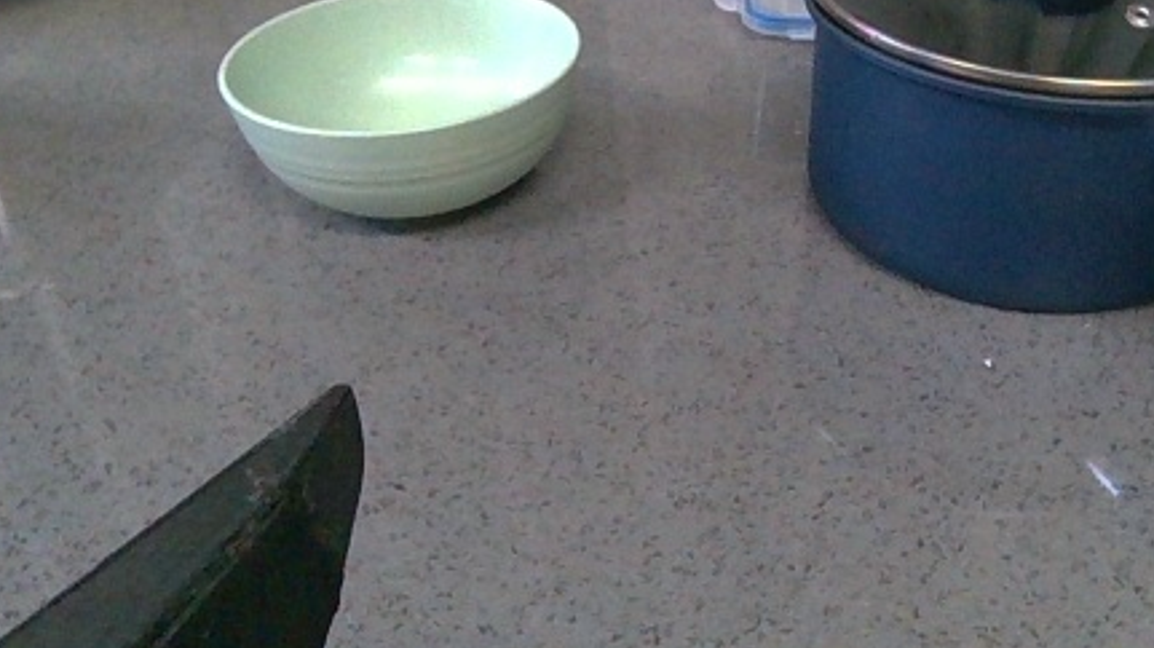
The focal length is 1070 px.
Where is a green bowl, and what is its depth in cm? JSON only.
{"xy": [402, 89], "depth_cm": 47.2}
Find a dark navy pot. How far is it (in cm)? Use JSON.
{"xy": [1042, 151], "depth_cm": 32.5}
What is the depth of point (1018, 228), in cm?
34.5
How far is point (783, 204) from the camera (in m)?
0.421
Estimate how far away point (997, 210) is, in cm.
34.3
